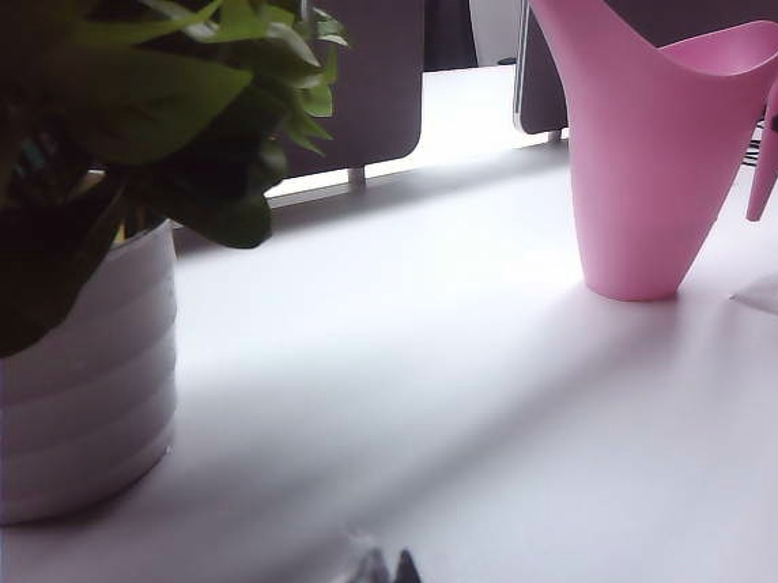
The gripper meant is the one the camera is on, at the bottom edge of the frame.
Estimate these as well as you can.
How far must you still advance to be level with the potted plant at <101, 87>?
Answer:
~5.1 in
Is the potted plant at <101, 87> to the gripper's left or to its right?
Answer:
left
